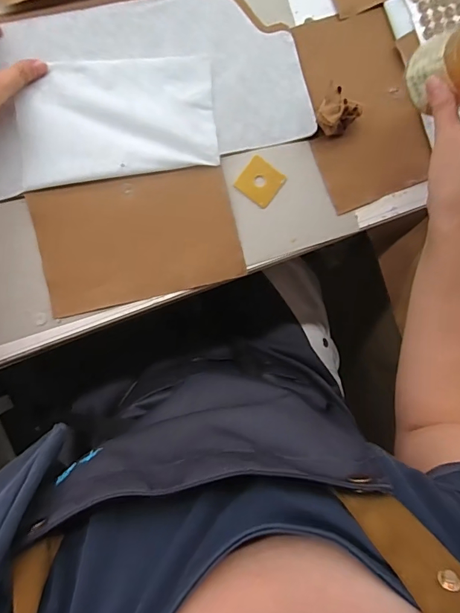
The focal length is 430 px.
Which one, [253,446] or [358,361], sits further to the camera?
[358,361]

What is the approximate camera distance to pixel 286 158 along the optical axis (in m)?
0.46

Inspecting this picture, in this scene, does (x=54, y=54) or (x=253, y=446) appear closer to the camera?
(x=253, y=446)

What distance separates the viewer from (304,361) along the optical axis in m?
0.60

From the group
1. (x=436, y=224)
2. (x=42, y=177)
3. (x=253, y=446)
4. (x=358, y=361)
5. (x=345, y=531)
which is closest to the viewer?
(x=345, y=531)

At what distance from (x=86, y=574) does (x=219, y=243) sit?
1.038 feet

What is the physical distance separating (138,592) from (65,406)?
39.0cm

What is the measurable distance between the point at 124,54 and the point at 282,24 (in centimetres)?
17.3

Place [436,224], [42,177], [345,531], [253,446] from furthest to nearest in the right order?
1. [42,177]
2. [436,224]
3. [253,446]
4. [345,531]

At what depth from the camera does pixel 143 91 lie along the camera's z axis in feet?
1.48

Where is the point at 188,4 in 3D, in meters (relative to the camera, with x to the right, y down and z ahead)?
(-0.044, -0.318, 0.451)

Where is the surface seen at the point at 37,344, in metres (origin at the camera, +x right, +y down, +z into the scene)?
(-0.195, 0.039, 0.433)

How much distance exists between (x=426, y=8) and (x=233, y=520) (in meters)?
0.54

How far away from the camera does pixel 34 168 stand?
17.06 inches

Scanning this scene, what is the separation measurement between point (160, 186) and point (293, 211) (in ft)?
0.47

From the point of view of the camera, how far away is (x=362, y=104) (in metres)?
0.45

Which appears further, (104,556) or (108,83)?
(108,83)

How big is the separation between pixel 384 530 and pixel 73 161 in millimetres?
413

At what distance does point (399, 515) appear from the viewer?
239 mm

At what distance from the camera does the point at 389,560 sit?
218 millimetres

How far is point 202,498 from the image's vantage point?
259mm

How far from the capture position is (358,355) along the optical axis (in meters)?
0.82

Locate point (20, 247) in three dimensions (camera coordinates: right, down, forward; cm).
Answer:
(-21.4, -6.1, 43.7)
